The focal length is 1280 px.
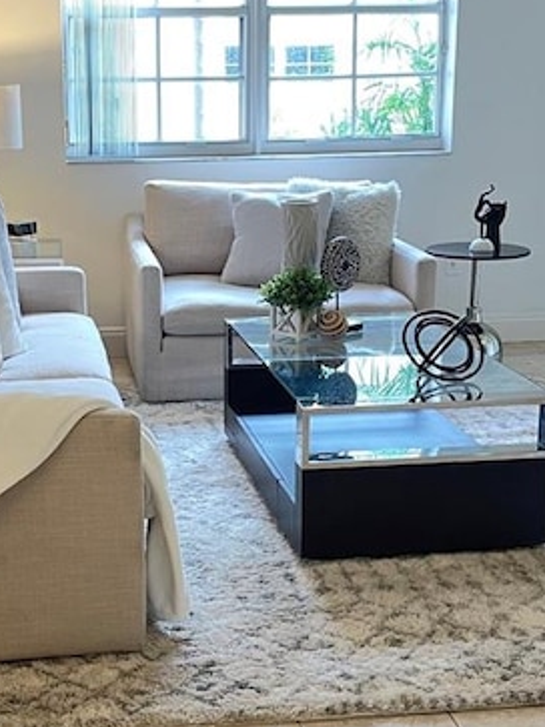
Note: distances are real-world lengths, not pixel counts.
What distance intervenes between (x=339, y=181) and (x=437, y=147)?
1.66 feet

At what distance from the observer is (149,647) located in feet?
9.66

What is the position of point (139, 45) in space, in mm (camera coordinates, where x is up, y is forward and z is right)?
(1419, 5734, -597)

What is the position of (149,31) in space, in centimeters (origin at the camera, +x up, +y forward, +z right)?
(148, 575, -55)

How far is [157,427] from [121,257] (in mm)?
1335

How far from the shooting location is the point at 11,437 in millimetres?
2711

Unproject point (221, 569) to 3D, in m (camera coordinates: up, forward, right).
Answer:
(-0.55, 3.40, -0.14)

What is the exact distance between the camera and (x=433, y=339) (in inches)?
177

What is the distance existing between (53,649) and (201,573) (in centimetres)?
60

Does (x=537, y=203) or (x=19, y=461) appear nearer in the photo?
(x=19, y=461)

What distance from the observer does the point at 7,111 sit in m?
5.12

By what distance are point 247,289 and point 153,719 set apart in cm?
286

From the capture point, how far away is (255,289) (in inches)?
209

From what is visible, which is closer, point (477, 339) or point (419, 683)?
point (419, 683)

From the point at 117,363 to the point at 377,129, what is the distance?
64.7 inches

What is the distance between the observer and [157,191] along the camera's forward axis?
5470 millimetres

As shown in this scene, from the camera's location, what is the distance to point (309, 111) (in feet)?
19.6

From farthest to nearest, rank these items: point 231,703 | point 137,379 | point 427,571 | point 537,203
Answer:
point 537,203 → point 137,379 → point 427,571 → point 231,703

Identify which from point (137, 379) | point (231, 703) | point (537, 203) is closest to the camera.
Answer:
point (231, 703)

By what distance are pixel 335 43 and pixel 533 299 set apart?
1.55 m

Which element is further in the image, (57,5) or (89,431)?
(57,5)

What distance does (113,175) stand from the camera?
5.76 m

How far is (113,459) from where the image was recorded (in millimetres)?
2785
